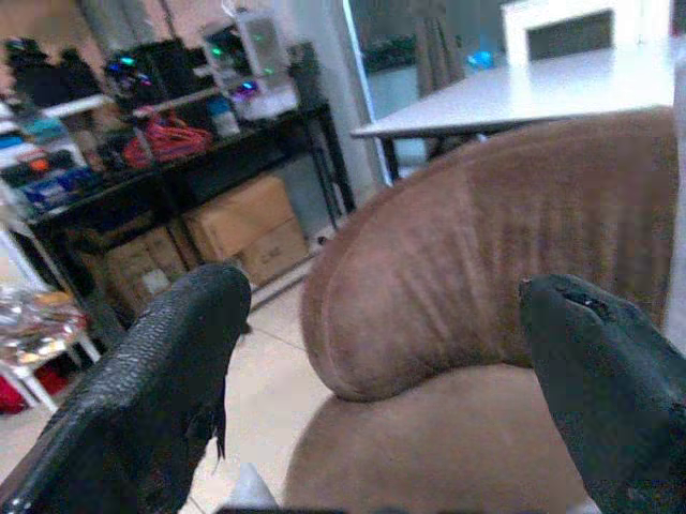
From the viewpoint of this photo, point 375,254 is 717 mm away.
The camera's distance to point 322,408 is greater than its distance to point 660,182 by 206 mm.
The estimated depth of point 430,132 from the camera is 941 mm.
